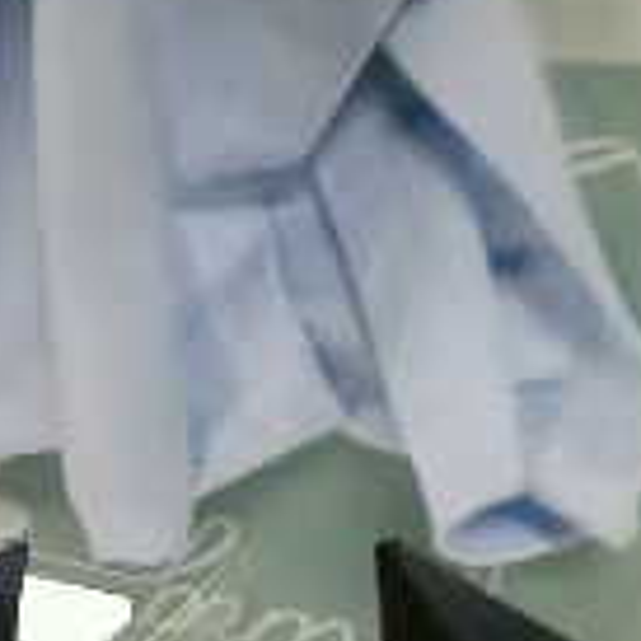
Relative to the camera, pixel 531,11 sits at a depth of 22 cm.
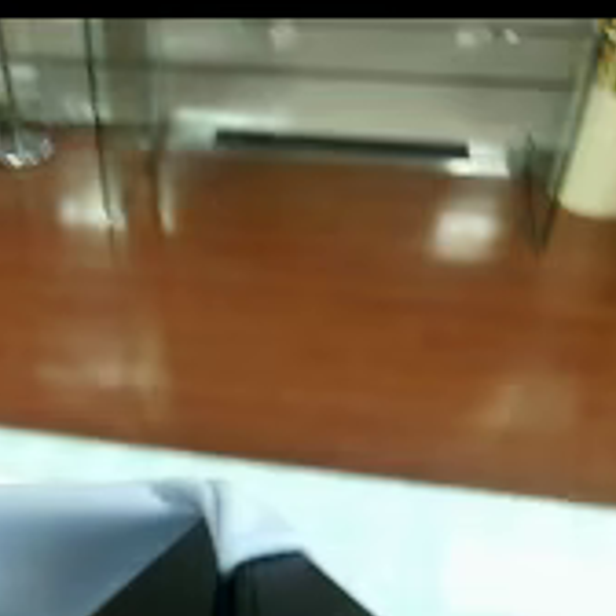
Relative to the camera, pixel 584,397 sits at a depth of 97 cm.
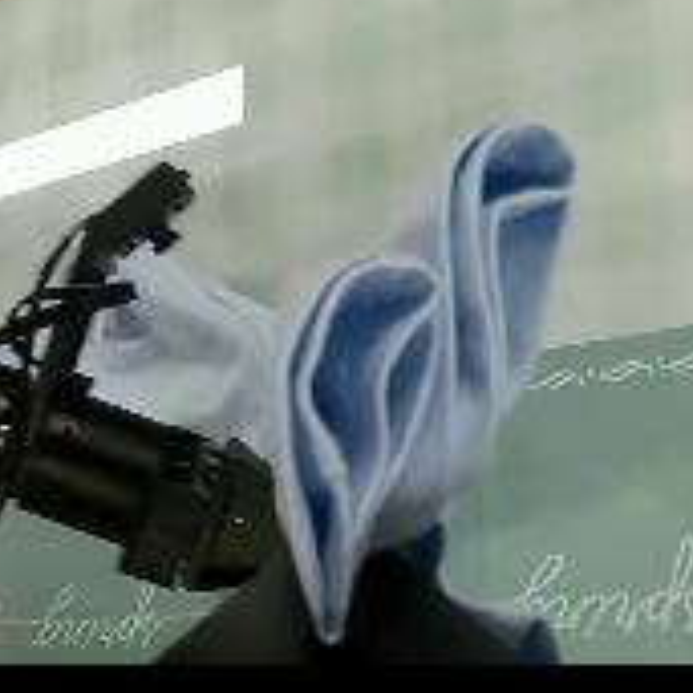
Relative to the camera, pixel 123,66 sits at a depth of 68 cm.
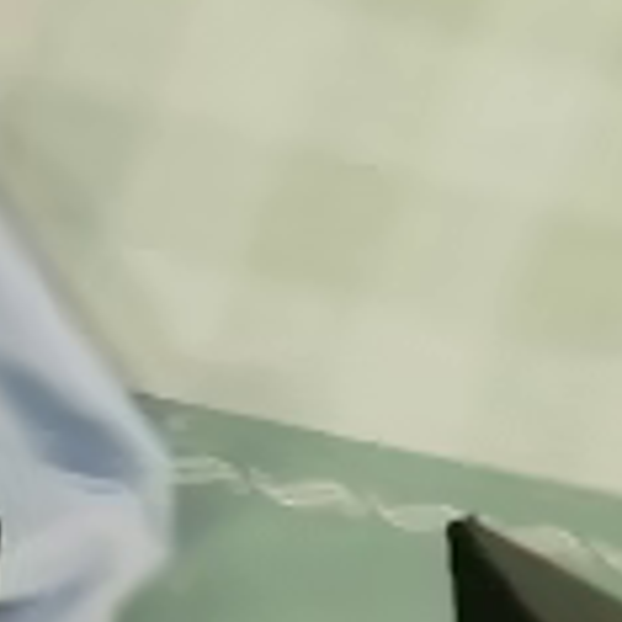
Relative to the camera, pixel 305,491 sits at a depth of 36 cm.
